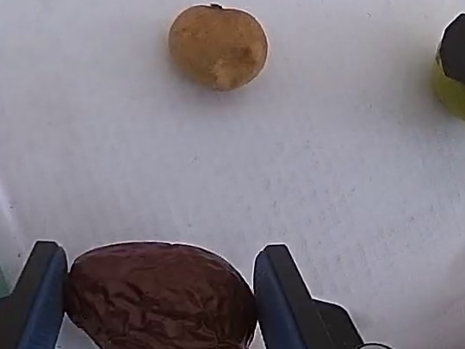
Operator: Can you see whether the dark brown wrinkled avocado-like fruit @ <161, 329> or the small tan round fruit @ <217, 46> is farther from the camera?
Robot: the small tan round fruit
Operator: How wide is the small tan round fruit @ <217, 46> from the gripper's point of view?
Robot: around 2.8 centimeters
